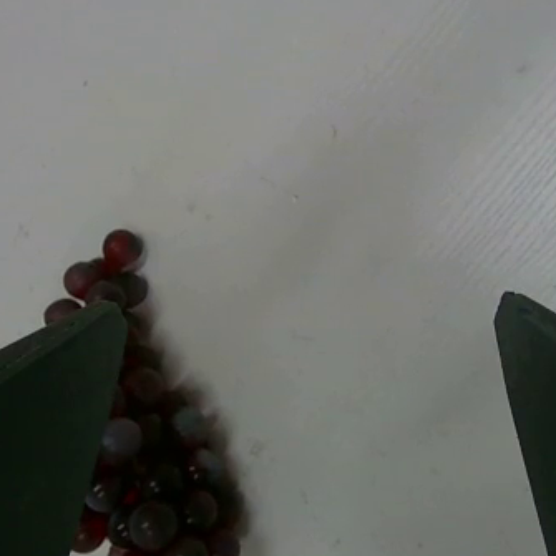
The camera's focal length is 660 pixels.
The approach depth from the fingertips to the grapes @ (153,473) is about 2.5 centimeters.
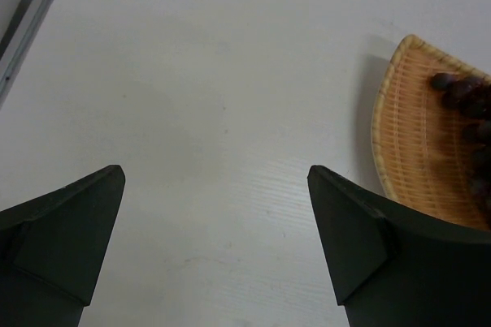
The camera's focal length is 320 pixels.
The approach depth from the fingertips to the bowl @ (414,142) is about 12.4 centimeters.
